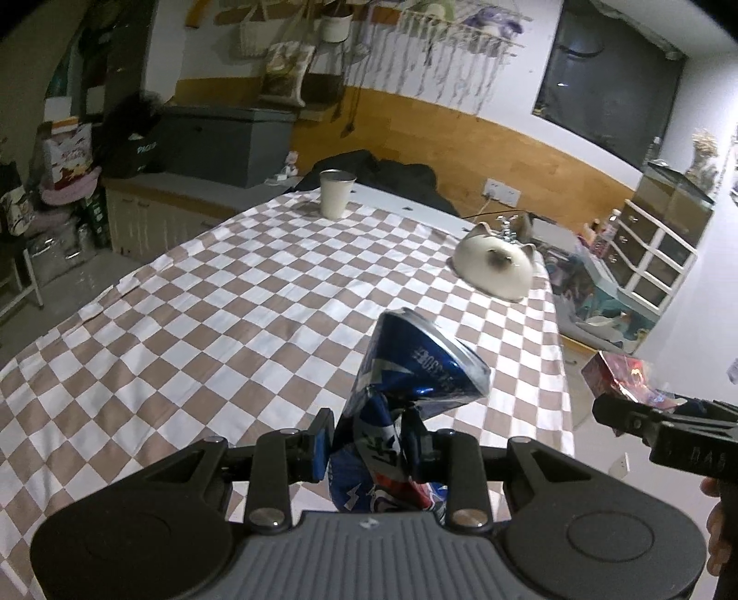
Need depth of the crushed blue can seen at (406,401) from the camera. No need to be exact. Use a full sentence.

From the lens, the crushed blue can seen at (406,401) is about 12 cm away.

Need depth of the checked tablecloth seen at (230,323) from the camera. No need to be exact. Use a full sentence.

From the lens, the checked tablecloth seen at (230,323) is about 44 cm away.

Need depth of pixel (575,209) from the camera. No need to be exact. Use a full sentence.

From the lens, pixel (575,209) is about 132 cm away.

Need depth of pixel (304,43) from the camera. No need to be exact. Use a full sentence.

From the lens, pixel (304,43) is about 122 cm away.

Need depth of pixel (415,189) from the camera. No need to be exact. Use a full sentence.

From the lens, pixel (415,189) is about 125 cm away.

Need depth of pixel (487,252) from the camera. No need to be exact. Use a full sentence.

From the lens, pixel (487,252) is about 63 cm away.

